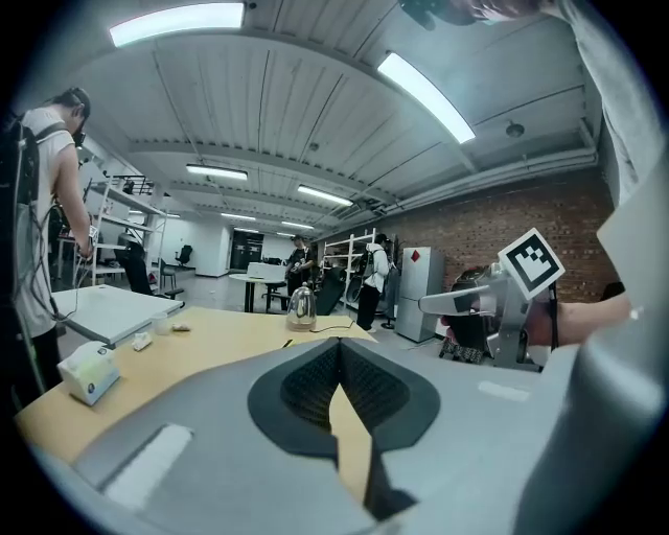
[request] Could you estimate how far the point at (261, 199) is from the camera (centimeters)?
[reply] 388.8 cm
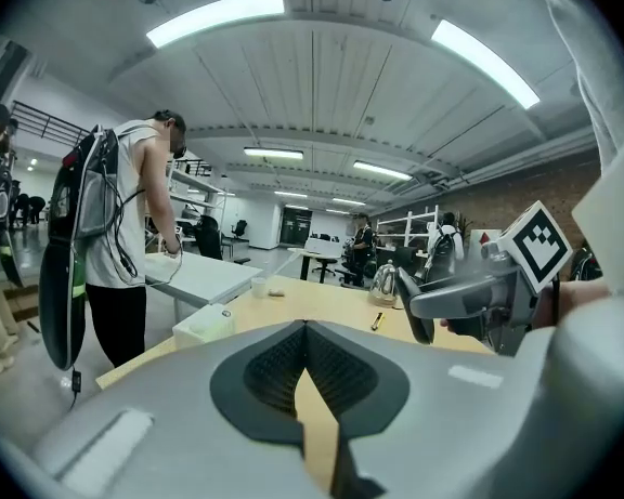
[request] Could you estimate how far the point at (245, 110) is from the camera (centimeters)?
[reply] 193.7 cm
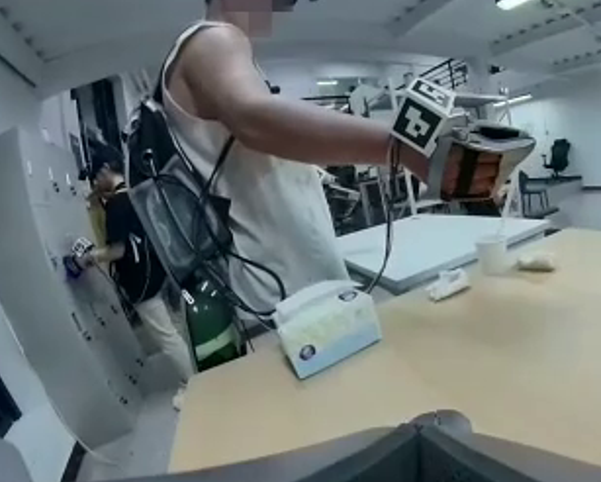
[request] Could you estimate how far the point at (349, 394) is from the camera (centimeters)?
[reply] 32.1 cm
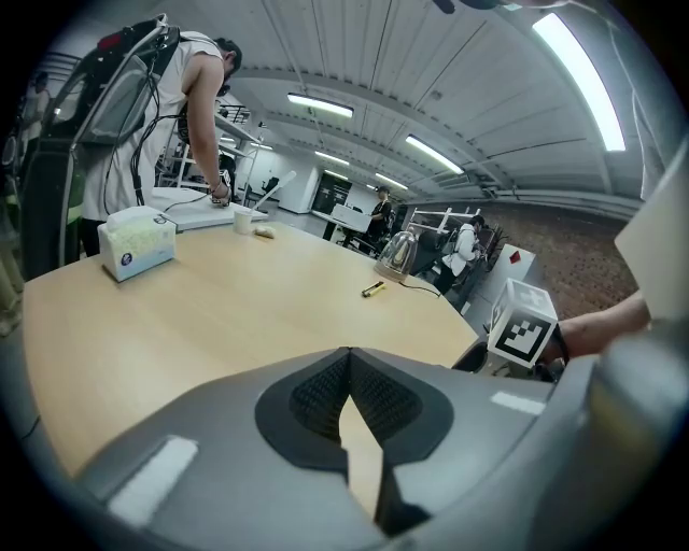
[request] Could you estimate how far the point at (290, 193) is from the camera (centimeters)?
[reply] 473.9 cm
